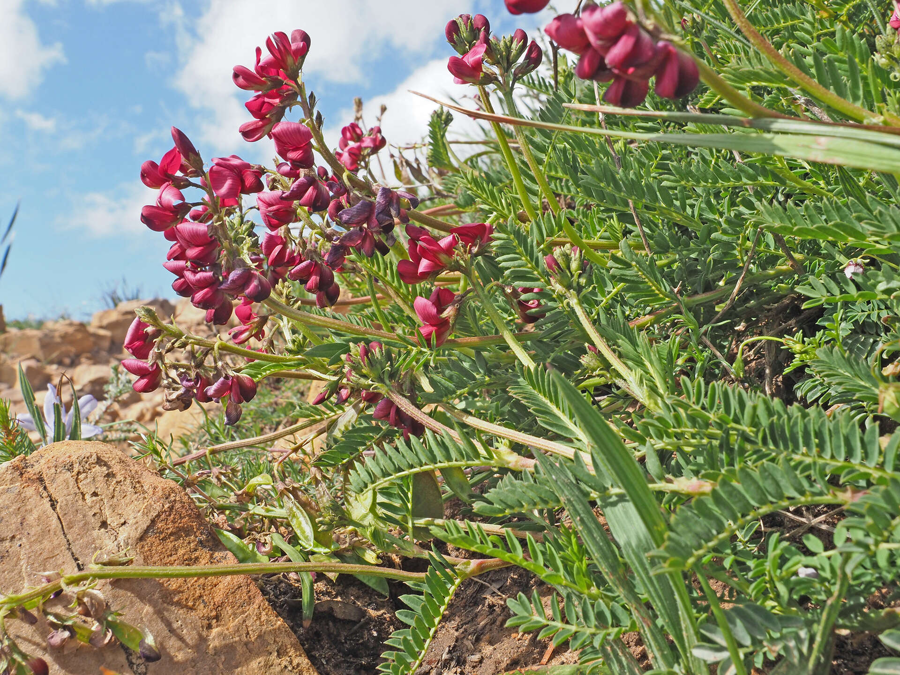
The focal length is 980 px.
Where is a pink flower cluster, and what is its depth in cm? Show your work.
Location: (434, 265)
Edge pixels: (425, 342), (453, 228)
Span in the image = √((453 − 425)² + (342 − 228)²) = 117 px
Real span ≈ 3.8 cm
Distance from the camera = focal length × real span ÷ span in the image = 980 × 3.8 ÷ 117 = 31.8 cm
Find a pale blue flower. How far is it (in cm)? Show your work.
Location: (66, 415)
Edge pixels: (16, 415), (102, 430)
Span in the image = √((102 − 16)² + (430 − 415)²) = 87 px
Real span ≈ 4.1 cm
Distance from the camera = focal length × real span ÷ span in the image = 980 × 4.1 ÷ 87 = 46.2 cm
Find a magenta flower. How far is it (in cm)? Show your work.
Location: (435, 315)
Edge pixels: (432, 346), (438, 288)
Span in the image = √((438 − 432)² + (346 − 288)²) = 58 px
Real span ≈ 1.9 cm
Distance from the camera = focal length × real span ÷ span in the image = 980 × 1.9 ÷ 58 = 32.1 cm
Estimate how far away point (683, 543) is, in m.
0.219
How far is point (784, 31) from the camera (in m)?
0.371
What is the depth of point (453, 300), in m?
0.321
